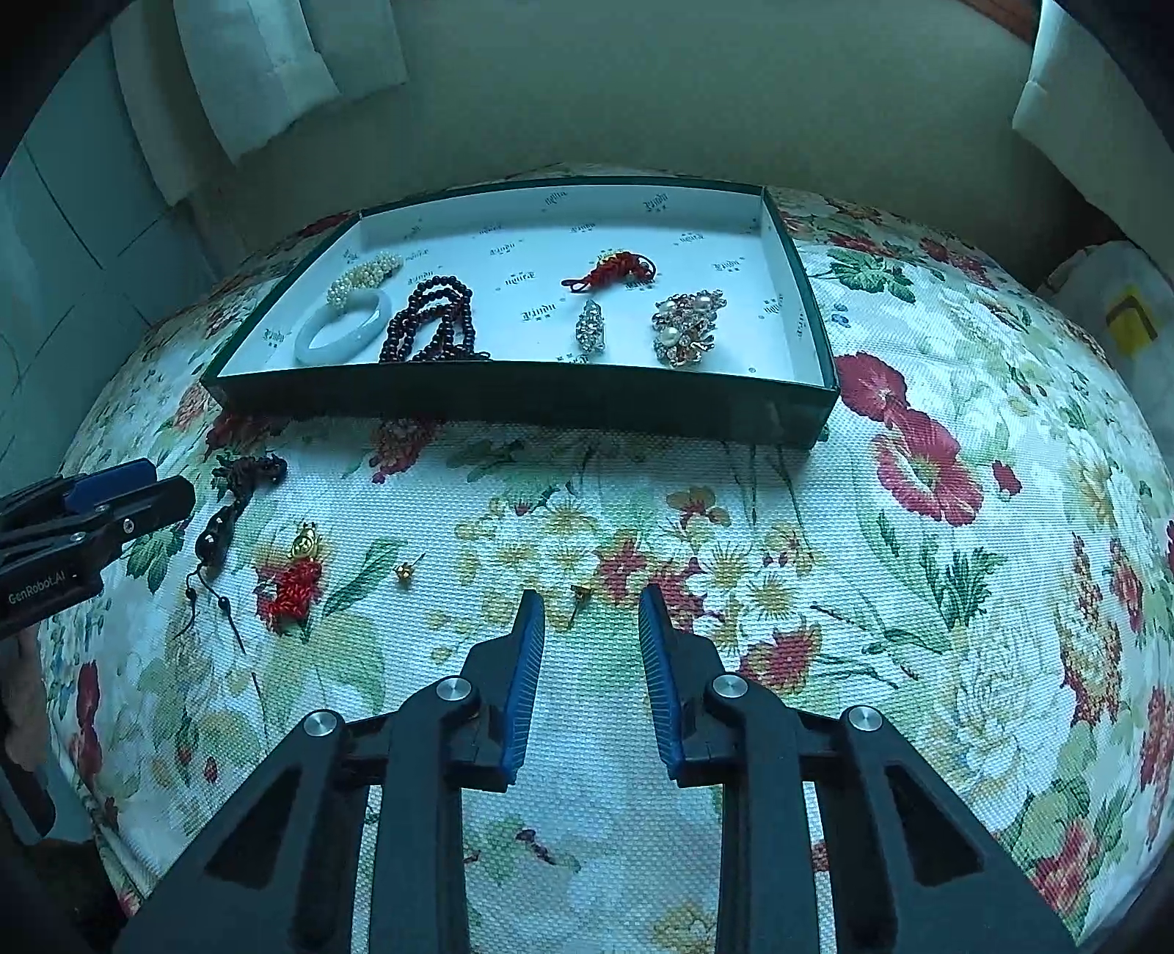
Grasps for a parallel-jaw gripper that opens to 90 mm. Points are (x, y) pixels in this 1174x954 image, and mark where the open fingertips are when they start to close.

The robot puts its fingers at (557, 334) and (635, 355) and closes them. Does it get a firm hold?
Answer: No

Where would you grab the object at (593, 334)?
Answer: [[583, 299], [597, 374]]

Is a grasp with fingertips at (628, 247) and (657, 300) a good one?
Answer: No

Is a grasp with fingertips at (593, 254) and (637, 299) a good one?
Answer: Yes

